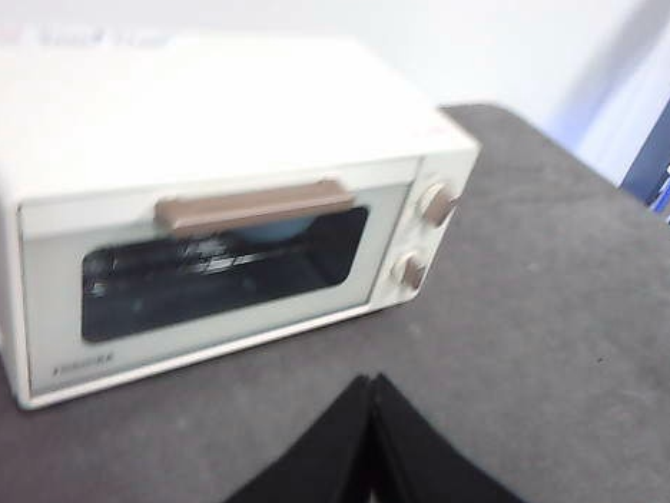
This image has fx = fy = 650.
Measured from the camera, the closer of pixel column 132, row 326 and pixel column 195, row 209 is pixel column 195, row 209.
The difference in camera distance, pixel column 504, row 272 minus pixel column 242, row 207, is 0.342 m.
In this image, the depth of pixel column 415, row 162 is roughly 0.500 m.
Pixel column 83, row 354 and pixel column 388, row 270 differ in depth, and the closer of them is pixel column 83, row 354.
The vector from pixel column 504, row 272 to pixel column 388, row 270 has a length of 0.223 m.
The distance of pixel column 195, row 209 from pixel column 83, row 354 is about 0.145 m.
